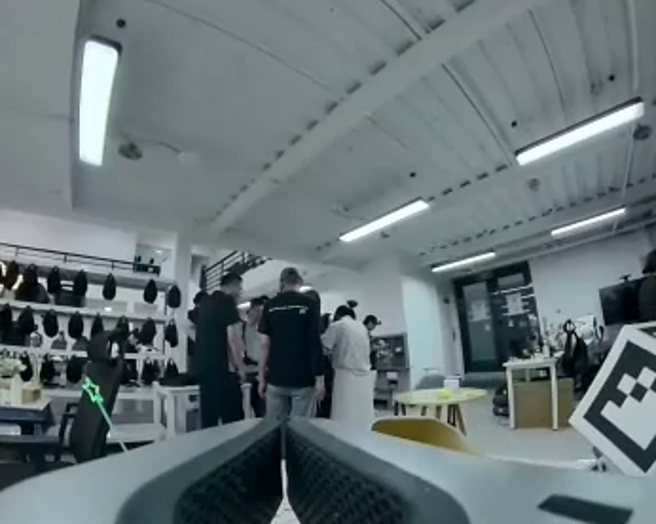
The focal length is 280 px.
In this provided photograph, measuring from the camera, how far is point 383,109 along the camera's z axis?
2.345m

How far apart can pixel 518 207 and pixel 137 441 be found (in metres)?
6.034

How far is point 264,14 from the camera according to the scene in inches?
56.71

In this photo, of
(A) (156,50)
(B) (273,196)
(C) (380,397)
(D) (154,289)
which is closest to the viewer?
(A) (156,50)

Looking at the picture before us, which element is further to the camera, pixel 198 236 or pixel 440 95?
pixel 198 236

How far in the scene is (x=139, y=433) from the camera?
2296 millimetres

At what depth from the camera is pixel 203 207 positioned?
361.5 cm

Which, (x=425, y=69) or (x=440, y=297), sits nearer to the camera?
(x=425, y=69)

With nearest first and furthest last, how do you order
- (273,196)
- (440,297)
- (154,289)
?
(154,289) → (273,196) → (440,297)

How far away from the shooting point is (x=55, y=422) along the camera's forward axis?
1485 mm

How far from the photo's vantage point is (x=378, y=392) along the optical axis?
16.687ft

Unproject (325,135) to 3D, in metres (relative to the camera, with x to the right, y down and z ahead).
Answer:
(-0.005, -1.082, 2.378)

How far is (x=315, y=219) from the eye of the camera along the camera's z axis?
4261 mm

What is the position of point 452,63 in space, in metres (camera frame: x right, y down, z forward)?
(0.969, -1.482, 1.906)

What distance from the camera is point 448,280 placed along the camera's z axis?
19.298 ft

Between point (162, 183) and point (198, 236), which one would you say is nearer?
point (162, 183)

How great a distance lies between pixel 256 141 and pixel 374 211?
2153 mm

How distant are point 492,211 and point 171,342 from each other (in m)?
4.891

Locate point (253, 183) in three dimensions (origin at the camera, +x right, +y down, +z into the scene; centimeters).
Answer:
(-84.6, -92.0, 318.2)

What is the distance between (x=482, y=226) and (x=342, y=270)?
8.965ft

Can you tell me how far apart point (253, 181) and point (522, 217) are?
174.62 inches

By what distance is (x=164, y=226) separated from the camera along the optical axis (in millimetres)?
3546

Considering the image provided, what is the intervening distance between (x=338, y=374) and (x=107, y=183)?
10.747 feet
